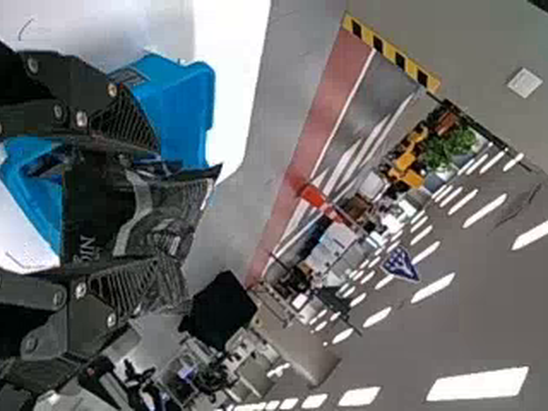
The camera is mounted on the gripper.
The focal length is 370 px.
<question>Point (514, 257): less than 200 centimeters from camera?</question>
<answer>no</answer>
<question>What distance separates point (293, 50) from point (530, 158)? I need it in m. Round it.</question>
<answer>Best guess: 1.62 meters.</answer>
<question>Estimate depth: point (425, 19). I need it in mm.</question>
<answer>It's about 2157 millimeters away.</answer>
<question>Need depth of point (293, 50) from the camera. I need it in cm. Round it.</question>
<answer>That's 247 centimeters.</answer>
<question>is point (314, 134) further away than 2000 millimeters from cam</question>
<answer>yes</answer>
